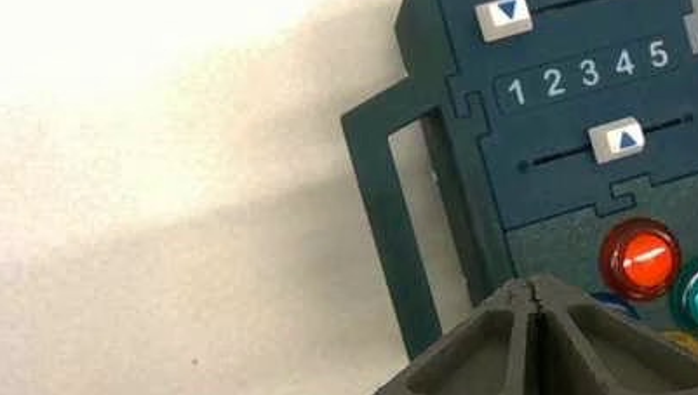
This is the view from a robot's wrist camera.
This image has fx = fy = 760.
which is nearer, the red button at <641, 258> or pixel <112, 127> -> the red button at <641, 258>
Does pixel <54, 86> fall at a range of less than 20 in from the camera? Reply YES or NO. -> YES
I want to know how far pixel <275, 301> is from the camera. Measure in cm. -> 36.6 cm
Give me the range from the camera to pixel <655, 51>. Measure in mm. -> 281 mm
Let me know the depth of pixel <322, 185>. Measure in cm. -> 36.5 cm
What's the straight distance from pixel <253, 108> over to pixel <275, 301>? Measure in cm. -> 9.1 cm
